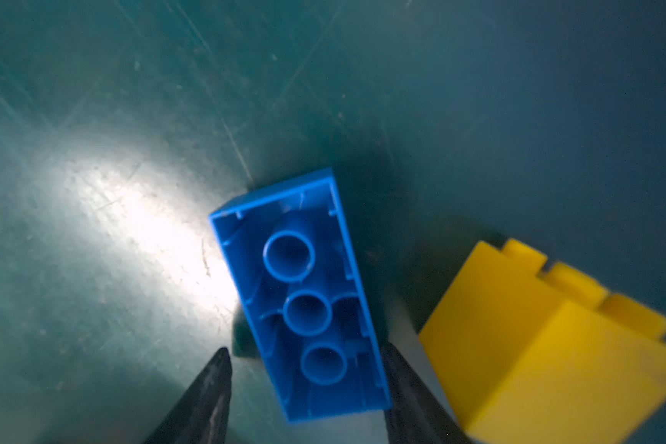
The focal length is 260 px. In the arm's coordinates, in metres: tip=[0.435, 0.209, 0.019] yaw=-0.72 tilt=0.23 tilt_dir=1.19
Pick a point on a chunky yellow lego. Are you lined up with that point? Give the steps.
Chunky yellow lego: at (547, 352)
Going straight down, the gripper lands at: (297, 363)
Error right in the image ≈ 0.058 m
Error up in the image ≈ 0.030 m
Image right, in the arm's axes = (cos(yaw), sin(yaw)) = (cos(-0.72), sin(-0.72)) = (0.752, -0.659)
Image up, in the arm's axes = (-sin(yaw), cos(yaw)) = (0.659, 0.752)
Move = error right × image right + error up × image up = 0.058 × (0.752, -0.659) + 0.030 × (0.659, 0.752) = (0.063, -0.016) m
Goal = tip + move = (0.435, 0.209) + (0.063, -0.016) = (0.498, 0.193) m
Length of the move = √(0.063² + (-0.016)²) = 0.065 m
Lined up (within 0.02 m)? 0.065 ≥ 0.02, so no
